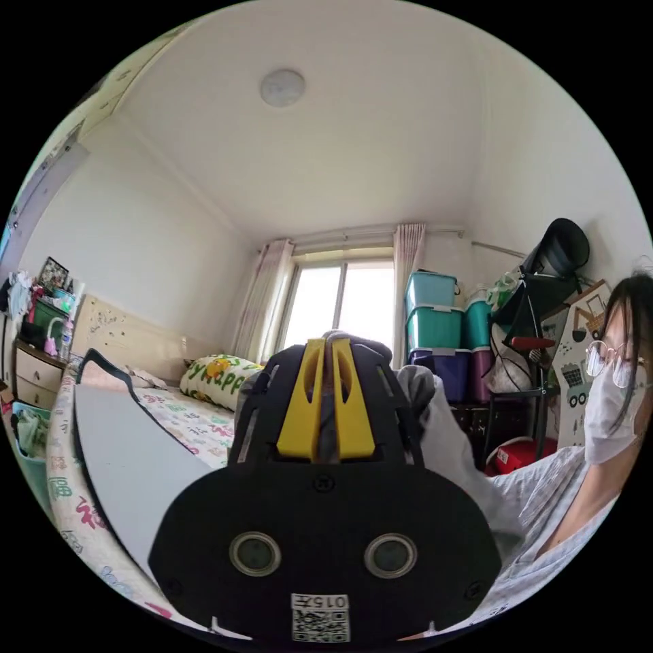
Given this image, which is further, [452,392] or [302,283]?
[302,283]

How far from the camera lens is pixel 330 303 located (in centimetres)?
248.3

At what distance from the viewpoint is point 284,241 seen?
268.3 cm

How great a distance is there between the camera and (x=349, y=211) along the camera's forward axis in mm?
2186

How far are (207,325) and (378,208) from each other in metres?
2.722

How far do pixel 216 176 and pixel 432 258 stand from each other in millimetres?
2903

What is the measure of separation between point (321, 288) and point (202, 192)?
224.2 centimetres

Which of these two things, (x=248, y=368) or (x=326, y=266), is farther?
(x=326, y=266)

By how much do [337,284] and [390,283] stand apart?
2.297 feet

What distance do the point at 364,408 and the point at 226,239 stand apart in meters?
3.243

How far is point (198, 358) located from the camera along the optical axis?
2075mm

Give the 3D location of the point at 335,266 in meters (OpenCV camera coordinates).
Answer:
(0.084, -0.955, 2.636)

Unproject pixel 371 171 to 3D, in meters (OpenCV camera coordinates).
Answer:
(0.450, -1.757, 1.615)

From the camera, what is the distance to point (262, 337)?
7.354 ft

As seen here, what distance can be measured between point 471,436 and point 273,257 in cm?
300.2

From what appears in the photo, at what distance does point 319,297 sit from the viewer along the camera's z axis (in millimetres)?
2571

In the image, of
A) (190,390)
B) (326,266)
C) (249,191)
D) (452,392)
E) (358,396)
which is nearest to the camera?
(358,396)

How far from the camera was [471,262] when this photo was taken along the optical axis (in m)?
1.857

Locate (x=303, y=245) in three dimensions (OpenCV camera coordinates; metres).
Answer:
(-0.408, -1.341, 2.726)

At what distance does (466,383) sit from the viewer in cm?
107.2

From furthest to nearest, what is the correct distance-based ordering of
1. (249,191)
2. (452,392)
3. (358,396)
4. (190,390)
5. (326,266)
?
(326,266)
(249,191)
(190,390)
(452,392)
(358,396)

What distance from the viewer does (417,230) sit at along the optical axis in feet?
6.844

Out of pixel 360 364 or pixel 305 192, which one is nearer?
pixel 360 364
